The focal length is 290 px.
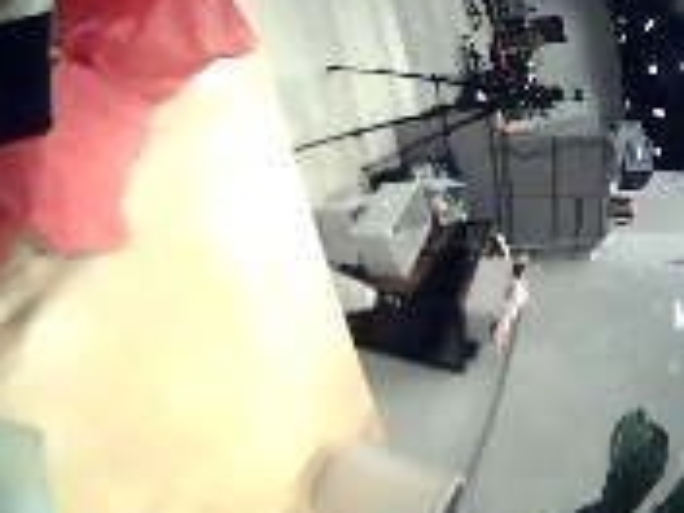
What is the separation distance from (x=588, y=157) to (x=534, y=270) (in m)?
0.793

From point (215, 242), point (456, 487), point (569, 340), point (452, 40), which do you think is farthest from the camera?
point (452, 40)

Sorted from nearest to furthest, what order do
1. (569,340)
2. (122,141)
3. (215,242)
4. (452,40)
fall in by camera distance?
(122,141), (215,242), (569,340), (452,40)

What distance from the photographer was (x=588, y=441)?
73.2 centimetres

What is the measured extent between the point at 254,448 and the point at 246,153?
0.367 metres

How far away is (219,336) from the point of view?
0.297 meters

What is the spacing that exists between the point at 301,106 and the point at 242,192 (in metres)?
1.212

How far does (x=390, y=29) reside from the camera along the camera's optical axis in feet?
6.265

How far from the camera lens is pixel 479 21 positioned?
385.9 centimetres

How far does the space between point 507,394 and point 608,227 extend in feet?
4.899

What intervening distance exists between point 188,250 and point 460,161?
191.4 centimetres

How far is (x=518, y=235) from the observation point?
6.054ft

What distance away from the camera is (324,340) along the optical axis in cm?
43.3

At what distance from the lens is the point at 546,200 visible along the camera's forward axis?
1.616 metres

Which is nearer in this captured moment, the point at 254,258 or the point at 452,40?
the point at 254,258

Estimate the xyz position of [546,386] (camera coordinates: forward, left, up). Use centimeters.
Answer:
(100.3, -84.5, -56.4)

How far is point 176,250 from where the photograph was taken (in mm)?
256

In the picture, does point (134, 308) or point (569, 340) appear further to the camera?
point (569, 340)

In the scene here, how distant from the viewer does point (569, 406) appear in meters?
0.885

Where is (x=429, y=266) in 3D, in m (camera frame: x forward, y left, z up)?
(1.368, -0.420, -0.050)

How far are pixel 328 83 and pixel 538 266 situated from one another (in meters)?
1.737

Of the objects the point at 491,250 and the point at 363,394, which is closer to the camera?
the point at 363,394

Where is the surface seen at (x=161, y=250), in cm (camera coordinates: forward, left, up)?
(24.5, 16.6, 0.3)
